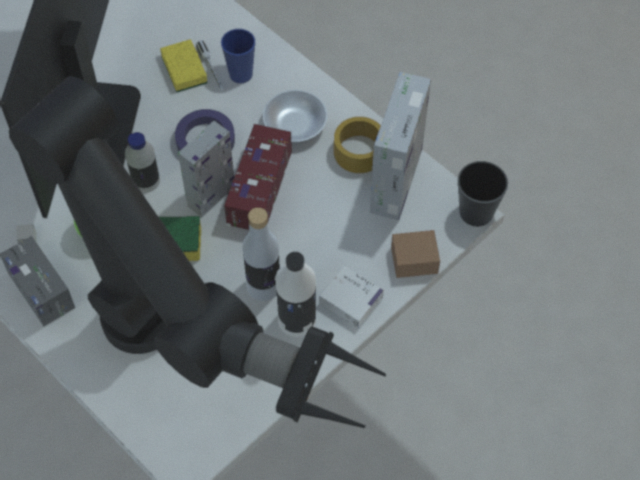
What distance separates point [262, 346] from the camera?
1.63 metres

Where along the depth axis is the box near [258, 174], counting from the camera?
2.13 metres

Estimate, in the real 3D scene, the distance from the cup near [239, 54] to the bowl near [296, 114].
0.16 metres

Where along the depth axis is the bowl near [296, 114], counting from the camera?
2.28 metres

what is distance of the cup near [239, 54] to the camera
2.23 metres

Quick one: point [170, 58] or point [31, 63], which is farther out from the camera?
point [170, 58]

